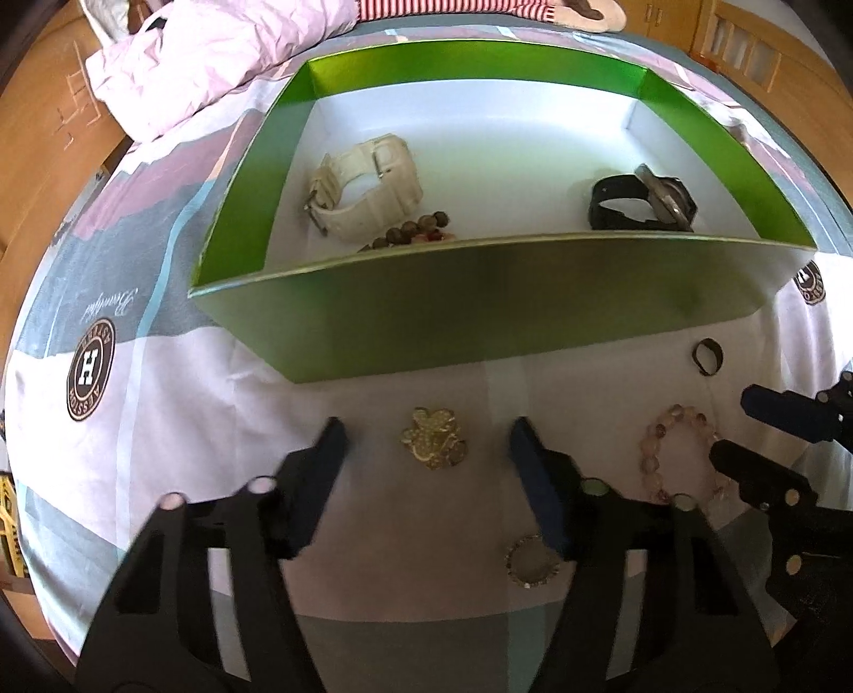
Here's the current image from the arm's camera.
| the gold brooch @ <435, 439> width estimate | 2.2 centimeters. |
| camera range to the green box | 8.8 centimeters. |
| the patterned bedsheet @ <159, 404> depth from viewpoint | 13.0 centimeters. |
| depth of the round sparkly brooch @ <533, 562> | 9.8 centimeters. |
| closer one (the gold brooch @ <435, 439>, the black watch) | The gold brooch. |
